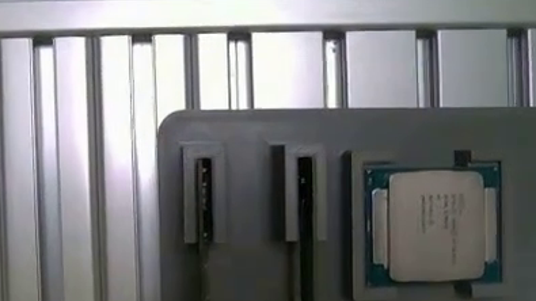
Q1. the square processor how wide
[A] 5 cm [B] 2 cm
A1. A

